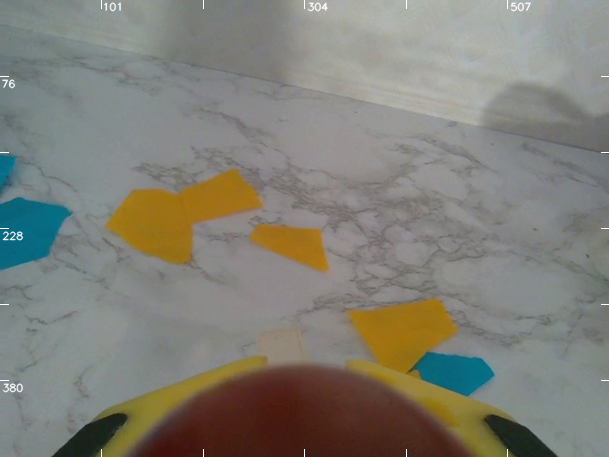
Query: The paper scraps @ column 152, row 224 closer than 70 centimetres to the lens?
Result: yep
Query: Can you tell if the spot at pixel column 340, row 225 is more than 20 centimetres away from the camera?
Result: yep
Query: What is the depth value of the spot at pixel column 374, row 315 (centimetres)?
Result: around 27.9 centimetres
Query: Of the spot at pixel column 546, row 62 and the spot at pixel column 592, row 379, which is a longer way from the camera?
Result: the spot at pixel column 546, row 62
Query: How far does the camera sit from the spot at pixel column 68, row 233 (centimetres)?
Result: around 28.6 centimetres
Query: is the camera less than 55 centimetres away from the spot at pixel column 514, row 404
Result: yep
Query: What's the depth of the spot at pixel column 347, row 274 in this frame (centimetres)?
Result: around 29.7 centimetres
